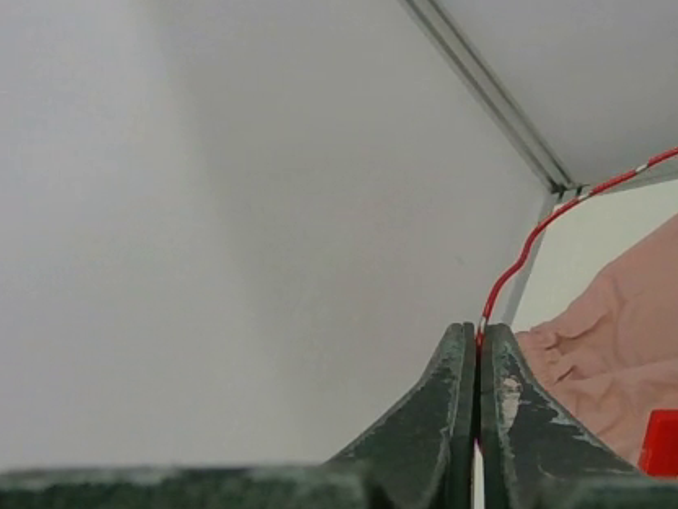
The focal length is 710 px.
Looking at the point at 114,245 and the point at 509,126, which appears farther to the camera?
the point at 509,126

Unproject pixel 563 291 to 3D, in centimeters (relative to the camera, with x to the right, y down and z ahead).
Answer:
(26.1, 4.3, 79.1)

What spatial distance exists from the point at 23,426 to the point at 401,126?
0.47 m

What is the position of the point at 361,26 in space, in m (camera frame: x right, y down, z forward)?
(0.026, -0.250, 0.783)

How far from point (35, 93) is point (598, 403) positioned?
509 millimetres

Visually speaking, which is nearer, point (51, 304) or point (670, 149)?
point (51, 304)

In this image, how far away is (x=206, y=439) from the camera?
612 mm

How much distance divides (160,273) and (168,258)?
1.4cm

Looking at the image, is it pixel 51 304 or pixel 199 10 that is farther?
pixel 199 10

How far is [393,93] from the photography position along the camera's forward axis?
31.49 inches

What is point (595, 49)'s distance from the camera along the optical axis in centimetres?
77.6

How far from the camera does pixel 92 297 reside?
573 millimetres

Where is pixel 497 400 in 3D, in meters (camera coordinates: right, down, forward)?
(0.022, 0.021, 0.097)

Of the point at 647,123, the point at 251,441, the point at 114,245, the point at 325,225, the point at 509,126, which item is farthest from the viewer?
the point at 509,126

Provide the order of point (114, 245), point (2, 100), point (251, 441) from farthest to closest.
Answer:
point (251, 441) > point (114, 245) > point (2, 100)

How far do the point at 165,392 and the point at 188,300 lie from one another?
0.07 meters

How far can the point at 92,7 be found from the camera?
60.5 cm

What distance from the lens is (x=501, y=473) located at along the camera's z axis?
7.3cm

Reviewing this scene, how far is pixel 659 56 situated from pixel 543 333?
1.127 feet

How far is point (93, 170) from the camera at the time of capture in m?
0.59

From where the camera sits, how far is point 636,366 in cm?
62.4

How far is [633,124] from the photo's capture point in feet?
2.73
